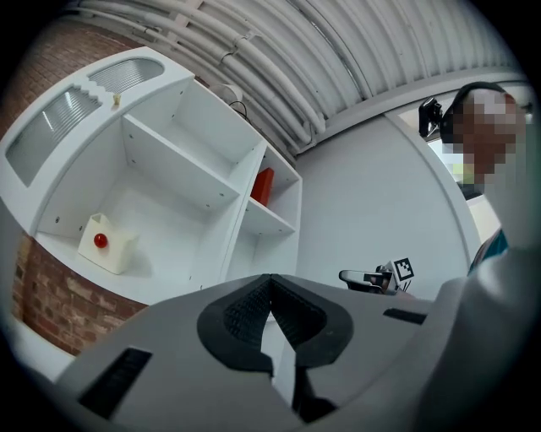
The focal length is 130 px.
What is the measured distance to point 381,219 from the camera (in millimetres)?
567

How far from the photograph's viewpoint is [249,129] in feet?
1.54

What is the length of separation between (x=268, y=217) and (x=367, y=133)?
1.21 meters

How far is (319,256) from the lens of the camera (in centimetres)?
73.6

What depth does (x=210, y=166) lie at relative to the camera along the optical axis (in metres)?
0.55

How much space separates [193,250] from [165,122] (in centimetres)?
54.7

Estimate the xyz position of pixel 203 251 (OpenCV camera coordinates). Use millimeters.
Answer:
(-215, 120, 380)

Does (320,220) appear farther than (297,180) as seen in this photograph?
Yes

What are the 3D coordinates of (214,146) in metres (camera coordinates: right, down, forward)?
(-0.275, -0.344, 0.563)

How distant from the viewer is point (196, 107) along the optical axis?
1.270 feet

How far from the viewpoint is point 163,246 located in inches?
14.30

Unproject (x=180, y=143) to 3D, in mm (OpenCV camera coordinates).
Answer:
(-396, -322, 457)

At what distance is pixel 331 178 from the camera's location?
0.94 m

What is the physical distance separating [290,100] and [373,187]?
3.753 ft

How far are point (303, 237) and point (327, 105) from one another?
1347 mm

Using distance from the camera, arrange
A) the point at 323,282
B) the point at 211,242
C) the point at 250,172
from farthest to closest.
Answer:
the point at 323,282 > the point at 250,172 > the point at 211,242

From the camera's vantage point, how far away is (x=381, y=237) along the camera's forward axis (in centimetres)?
53.3

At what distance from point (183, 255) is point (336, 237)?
0.79 metres

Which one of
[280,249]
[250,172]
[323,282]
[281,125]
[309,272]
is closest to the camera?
[250,172]

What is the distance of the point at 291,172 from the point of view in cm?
63.0

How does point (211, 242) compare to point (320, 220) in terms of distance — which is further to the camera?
point (320, 220)

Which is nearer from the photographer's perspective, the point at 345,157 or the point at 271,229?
the point at 271,229

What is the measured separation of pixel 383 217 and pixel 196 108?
104.4cm
